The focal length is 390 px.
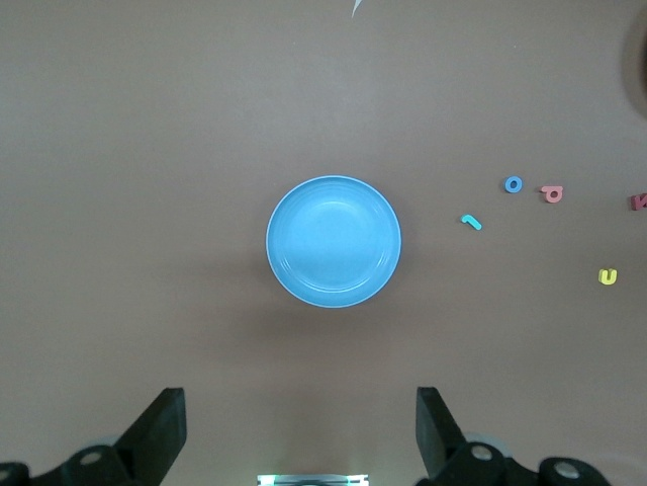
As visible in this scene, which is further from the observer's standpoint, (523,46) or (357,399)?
(357,399)

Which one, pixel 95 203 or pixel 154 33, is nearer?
pixel 154 33

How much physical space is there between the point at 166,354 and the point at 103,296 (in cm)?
13.4

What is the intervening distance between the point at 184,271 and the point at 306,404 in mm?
295

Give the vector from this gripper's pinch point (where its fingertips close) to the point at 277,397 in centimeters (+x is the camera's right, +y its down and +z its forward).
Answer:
(-7.1, 18.6, 48.5)

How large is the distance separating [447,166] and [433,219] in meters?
0.080

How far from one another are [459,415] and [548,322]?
0.700 ft

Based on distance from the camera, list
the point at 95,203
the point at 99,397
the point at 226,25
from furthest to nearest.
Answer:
the point at 99,397 > the point at 95,203 > the point at 226,25

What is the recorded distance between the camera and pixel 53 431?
655 millimetres

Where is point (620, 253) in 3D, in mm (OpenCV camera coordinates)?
(461, 10, 610)

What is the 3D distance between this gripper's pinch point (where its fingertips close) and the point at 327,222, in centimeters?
43.4

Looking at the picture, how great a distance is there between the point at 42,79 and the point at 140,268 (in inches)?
11.67

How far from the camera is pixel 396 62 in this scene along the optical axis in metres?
0.550

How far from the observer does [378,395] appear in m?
0.651

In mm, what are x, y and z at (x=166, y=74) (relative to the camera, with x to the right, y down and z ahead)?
(-226, -243, 548)

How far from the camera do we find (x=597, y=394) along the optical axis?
0.657 meters

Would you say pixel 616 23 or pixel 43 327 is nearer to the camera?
pixel 616 23

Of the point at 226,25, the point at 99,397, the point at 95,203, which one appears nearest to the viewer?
the point at 226,25

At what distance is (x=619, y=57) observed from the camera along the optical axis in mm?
553

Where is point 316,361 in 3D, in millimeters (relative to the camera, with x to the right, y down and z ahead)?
(-16, 186, 637)

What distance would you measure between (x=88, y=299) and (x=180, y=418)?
0.563m

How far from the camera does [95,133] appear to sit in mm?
562

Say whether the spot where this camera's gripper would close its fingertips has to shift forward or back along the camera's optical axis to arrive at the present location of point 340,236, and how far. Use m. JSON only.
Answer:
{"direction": "forward", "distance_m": 0.426}

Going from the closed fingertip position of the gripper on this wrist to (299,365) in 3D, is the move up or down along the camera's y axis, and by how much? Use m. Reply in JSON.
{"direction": "down", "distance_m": 0.129}

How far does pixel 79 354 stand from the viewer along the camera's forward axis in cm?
62.9

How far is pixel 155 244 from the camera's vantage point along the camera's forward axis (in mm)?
596

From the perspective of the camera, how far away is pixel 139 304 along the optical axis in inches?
24.17
